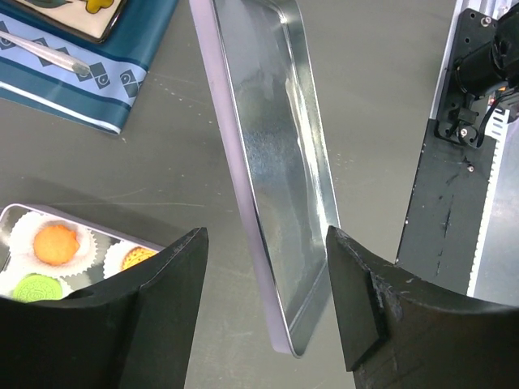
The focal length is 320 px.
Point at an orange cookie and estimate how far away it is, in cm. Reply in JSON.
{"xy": [54, 245], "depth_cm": 32.7}
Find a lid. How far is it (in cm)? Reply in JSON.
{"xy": [253, 40], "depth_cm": 16.5}
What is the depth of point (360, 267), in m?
0.095
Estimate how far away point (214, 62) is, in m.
0.124
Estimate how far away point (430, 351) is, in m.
0.056
